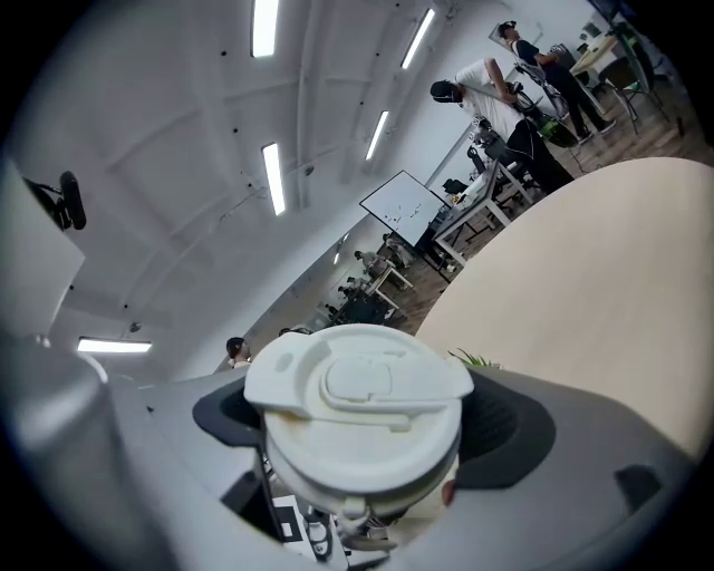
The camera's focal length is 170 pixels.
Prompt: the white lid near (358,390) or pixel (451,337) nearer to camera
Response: I'd say the white lid near (358,390).

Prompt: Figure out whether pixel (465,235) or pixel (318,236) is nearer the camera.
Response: That would be pixel (465,235).

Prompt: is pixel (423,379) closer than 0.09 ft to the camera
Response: no

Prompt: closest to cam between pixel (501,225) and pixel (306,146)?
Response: Pixel (501,225) is closest.

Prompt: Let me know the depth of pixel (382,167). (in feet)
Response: Approximately 14.7 ft.

